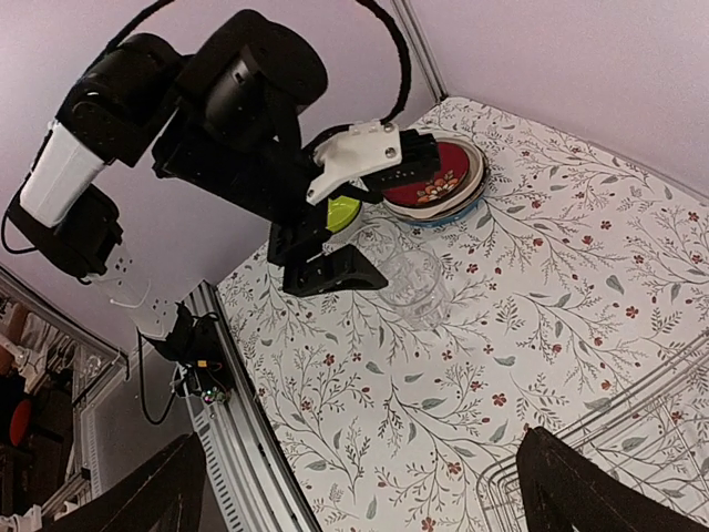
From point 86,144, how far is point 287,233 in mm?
165

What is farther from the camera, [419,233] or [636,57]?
[419,233]

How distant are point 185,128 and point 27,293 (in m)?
0.717

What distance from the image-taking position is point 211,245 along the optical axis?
0.794 m

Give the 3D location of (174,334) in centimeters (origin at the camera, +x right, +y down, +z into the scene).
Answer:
(-28.9, 11.1, 54.8)

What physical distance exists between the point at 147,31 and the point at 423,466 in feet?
2.569

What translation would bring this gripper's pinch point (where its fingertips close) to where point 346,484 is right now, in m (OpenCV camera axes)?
(-0.014, 0.226, 0.329)

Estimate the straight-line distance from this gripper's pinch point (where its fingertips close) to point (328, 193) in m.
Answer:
0.194

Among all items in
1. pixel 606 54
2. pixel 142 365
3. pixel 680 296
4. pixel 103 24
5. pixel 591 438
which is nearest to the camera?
pixel 591 438

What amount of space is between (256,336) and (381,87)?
60.1 cm

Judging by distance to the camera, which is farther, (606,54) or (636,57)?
(606,54)

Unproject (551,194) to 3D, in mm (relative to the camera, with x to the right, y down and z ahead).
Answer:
(307, -110, 535)

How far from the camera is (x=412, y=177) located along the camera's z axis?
248 mm

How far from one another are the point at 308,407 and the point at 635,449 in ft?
1.410

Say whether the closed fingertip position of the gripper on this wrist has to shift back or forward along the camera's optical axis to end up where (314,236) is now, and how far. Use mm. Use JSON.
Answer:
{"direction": "forward", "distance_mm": 168}

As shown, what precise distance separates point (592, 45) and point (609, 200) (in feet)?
0.777

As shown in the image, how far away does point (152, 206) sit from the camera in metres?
0.682

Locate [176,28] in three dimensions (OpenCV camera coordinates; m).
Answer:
(-0.315, -0.414, 0.523)

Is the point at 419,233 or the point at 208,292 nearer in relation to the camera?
the point at 419,233

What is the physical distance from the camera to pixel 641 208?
0.441 m

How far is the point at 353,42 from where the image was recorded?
70.8cm

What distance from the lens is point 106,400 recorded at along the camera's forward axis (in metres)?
0.753

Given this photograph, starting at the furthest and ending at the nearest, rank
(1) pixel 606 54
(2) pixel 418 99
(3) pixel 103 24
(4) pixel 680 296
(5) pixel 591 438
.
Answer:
(2) pixel 418 99
(3) pixel 103 24
(1) pixel 606 54
(4) pixel 680 296
(5) pixel 591 438

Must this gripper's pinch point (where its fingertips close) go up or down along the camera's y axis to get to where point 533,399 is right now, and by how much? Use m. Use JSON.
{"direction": "down", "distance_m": 0.104}

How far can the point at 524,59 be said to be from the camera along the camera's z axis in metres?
0.566

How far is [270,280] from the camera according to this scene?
71.6 centimetres

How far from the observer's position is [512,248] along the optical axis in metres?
0.515
